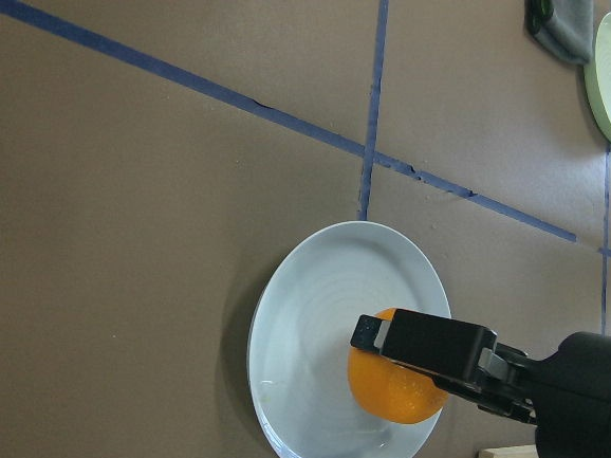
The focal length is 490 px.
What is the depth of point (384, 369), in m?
0.301
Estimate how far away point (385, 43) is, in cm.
41.3
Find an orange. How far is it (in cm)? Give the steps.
Pixel: (396, 400)
Edge pixels: (349, 373), (436, 411)
Size in the image = sqrt((436 - 349)**2 + (411 - 373)**2) = 95 px
Physical size ~ 5.9 cm
Depth = focal length * physical size / size in the image = 490 * 5.9 / 95 = 30.4 cm
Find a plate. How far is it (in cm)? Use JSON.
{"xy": [307, 339], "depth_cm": 34.5}
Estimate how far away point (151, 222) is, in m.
0.289
